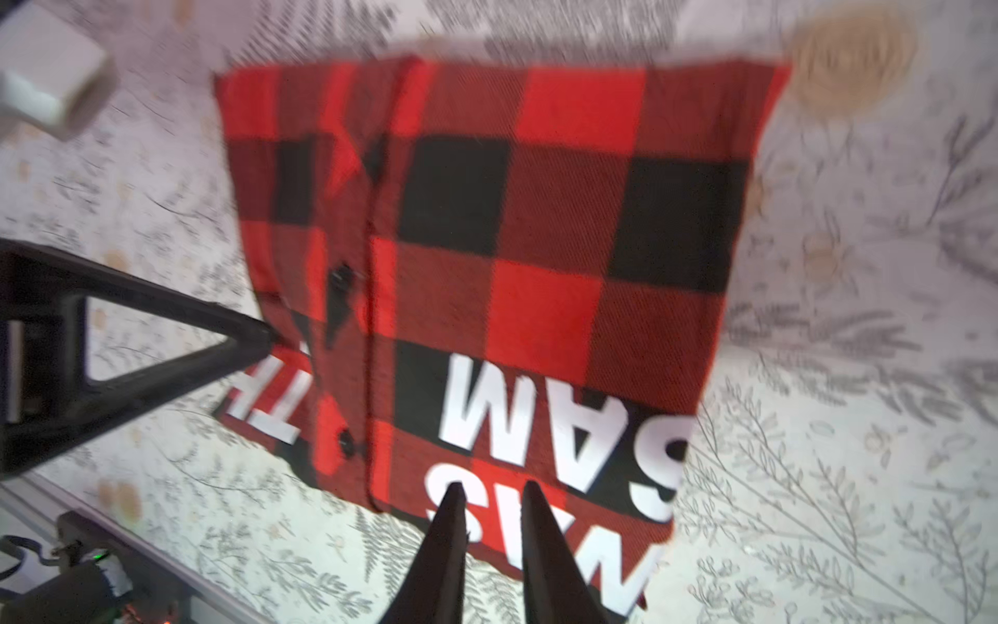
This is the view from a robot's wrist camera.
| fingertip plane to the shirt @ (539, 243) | 6.4 cm |
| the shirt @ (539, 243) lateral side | right |
